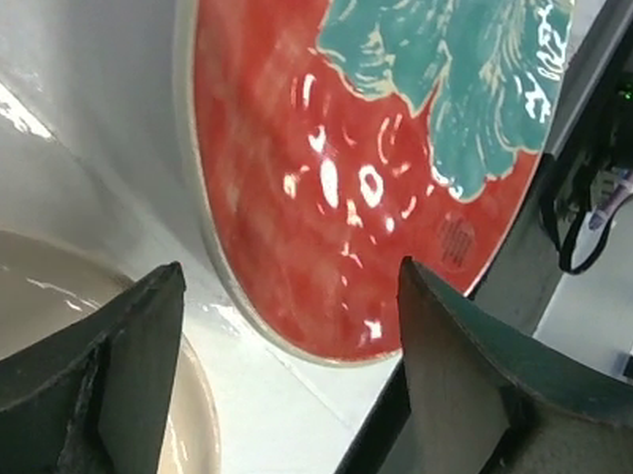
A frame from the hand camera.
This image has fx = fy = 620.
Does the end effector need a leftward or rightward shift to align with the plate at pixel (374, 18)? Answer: Right
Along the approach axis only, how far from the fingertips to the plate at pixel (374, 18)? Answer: Approx. 8.6 cm
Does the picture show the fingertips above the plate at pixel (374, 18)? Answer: No
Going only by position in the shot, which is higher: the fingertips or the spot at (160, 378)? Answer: The fingertips
